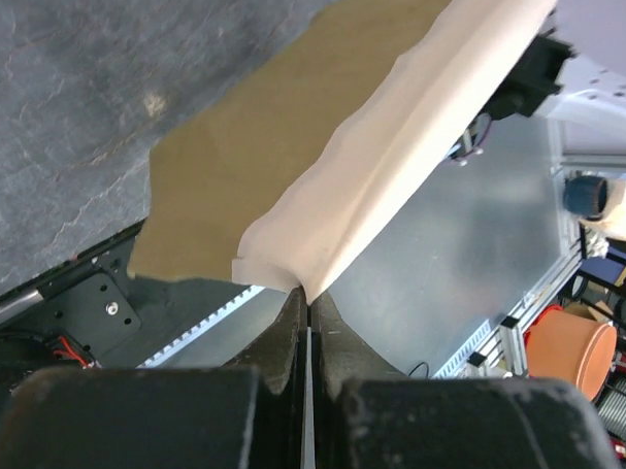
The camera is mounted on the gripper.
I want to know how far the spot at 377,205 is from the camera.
146 millimetres.
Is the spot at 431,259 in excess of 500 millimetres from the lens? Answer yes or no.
Yes.
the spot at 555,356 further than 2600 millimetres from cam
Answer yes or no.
No.
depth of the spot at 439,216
624 millimetres.
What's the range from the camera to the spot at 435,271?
645 millimetres.
